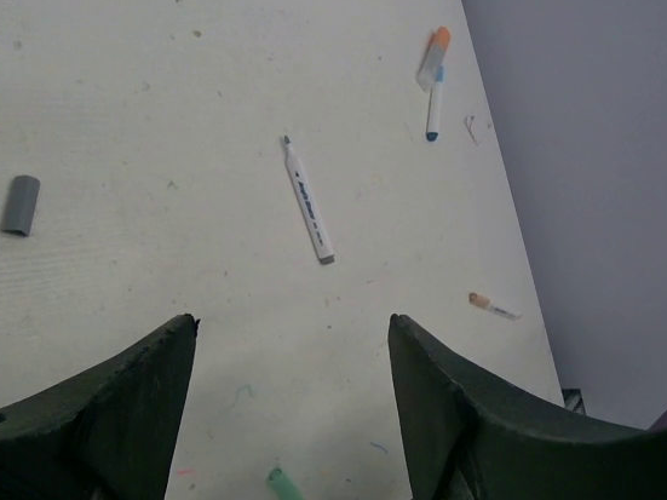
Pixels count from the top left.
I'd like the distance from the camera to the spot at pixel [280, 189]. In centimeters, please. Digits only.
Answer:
38.1
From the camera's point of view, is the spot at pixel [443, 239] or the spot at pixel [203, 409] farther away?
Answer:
spot at pixel [443, 239]
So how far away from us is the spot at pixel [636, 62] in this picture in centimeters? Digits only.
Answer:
65.4
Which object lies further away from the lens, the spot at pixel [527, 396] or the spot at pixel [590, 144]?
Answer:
spot at pixel [590, 144]
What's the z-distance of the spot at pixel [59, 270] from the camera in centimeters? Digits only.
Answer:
24.9
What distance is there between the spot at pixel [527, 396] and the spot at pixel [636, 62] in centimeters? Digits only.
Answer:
74.2
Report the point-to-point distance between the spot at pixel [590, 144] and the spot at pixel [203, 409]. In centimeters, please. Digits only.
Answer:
66.9
